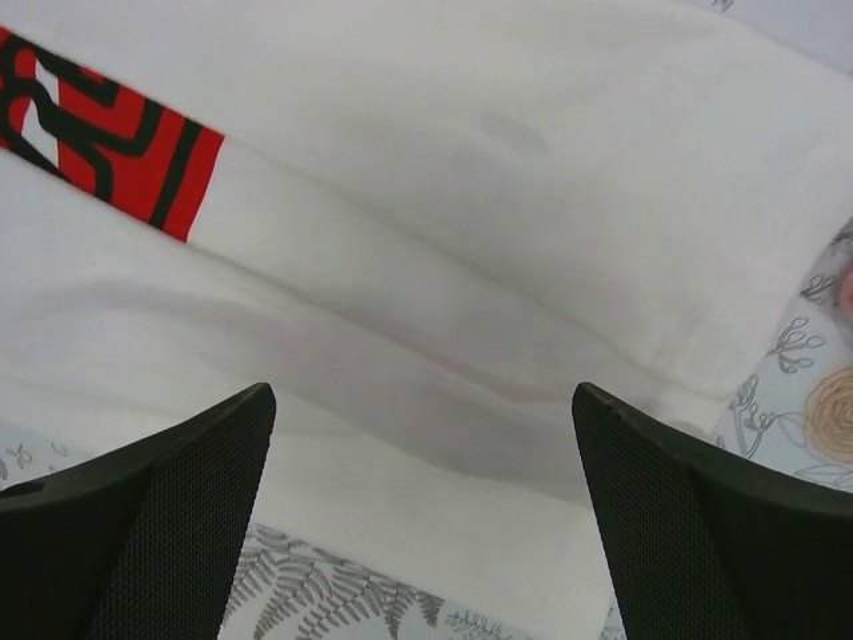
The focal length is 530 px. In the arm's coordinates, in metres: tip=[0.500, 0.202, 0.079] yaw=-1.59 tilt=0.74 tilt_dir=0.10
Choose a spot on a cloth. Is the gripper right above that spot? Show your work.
Cloth: pixel (453, 307)
Going straight down, the gripper lands at: (440, 353)
Error right in the image ≈ 0.006 m
Error up in the image ≈ 0.018 m
Image right, in the arm's axes = (cos(yaw), sin(yaw)) = (cos(-1.59), sin(-1.59)) = (-0.019, -1.000)
Image up, in the arm's axes = (-sin(yaw), cos(yaw)) = (1.000, -0.019)
Move = error right * image right + error up * image up = 0.006 * (-0.019, -1.000) + 0.018 * (1.000, -0.019) = (0.018, -0.006) m
New position = tip + move = (0.500, 0.202) + (0.018, -0.006) = (0.518, 0.196) m
Length of the move = sqrt(0.018^2 + (-0.006)^2) = 0.019 m
Lined up (within 0.02 m)? 0.019 < 0.02, so yes
